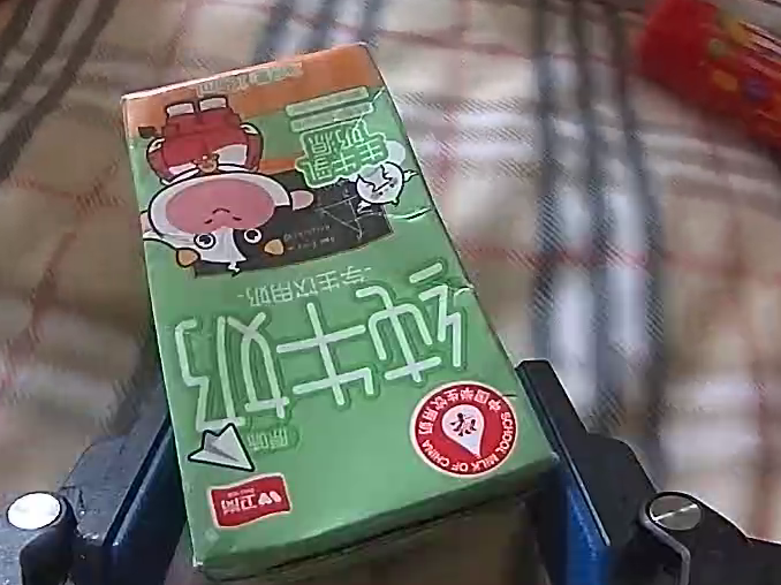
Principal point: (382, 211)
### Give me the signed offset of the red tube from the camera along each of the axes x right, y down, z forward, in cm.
(11.9, -2.6, 17.8)

